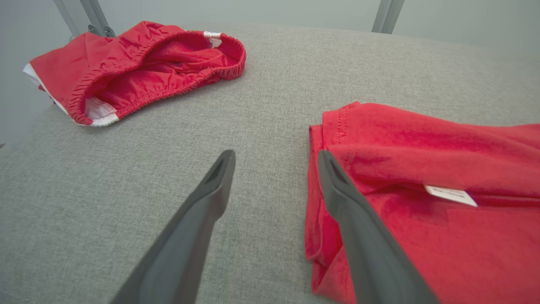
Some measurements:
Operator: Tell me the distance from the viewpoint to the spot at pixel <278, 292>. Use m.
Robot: That's 0.117 m.
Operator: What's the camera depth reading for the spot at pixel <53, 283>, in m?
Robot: Somewhere near 0.117 m.
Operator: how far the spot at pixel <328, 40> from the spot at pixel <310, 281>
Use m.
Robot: They're about 0.328 m apart.
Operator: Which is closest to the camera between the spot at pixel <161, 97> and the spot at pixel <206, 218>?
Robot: The spot at pixel <206, 218>, by the look of it.
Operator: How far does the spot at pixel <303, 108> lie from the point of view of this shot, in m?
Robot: 0.206 m from the camera.
